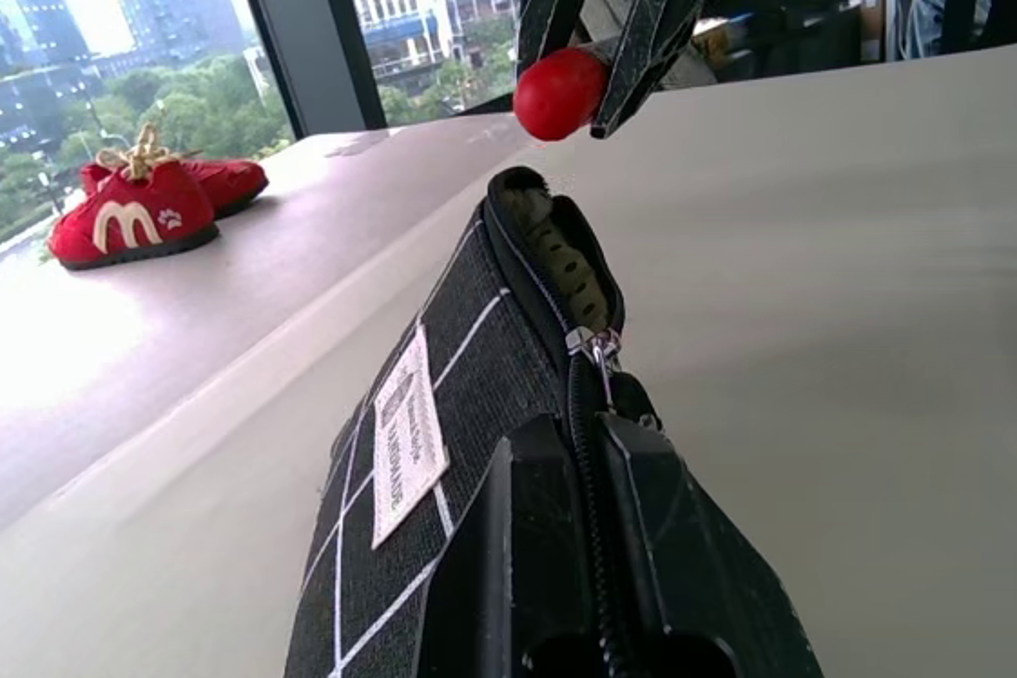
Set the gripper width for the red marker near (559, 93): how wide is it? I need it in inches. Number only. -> 0.9
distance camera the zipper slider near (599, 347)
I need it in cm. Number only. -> 12.1
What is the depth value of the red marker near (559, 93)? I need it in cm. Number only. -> 16.0
